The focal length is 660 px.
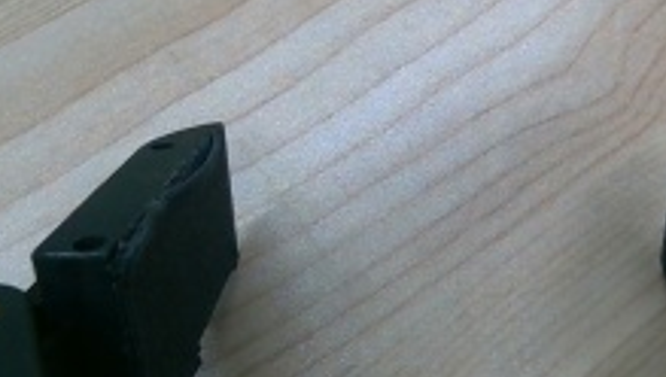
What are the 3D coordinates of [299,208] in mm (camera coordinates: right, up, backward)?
(-5, -3, -109)

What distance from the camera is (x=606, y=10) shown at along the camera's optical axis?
0.394 ft

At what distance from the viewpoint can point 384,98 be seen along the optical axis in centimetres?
11.6

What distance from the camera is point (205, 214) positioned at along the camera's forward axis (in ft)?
0.282

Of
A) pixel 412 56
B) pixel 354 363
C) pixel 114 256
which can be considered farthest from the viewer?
pixel 412 56

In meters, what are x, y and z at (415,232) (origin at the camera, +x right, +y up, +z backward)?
(0.013, -0.007, -0.105)

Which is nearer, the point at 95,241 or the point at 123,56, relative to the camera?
the point at 95,241

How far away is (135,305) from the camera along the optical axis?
0.227ft

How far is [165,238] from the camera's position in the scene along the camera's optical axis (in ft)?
0.249

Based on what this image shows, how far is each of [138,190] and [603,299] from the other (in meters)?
0.069

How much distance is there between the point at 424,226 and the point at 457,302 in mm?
13

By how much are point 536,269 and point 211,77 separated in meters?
0.066

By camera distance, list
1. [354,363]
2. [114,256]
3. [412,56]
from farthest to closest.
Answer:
[412,56]
[354,363]
[114,256]

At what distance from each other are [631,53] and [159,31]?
0.286 feet

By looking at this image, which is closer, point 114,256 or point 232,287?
point 114,256

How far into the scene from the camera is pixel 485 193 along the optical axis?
0.351 ft

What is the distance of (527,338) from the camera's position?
96 mm

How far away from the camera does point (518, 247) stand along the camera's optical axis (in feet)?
0.336

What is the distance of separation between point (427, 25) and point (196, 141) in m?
0.053

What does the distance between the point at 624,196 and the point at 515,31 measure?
37 mm

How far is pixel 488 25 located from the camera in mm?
121

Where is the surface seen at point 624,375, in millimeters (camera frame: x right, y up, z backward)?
(43, -28, -93)

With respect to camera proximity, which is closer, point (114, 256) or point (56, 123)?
point (114, 256)
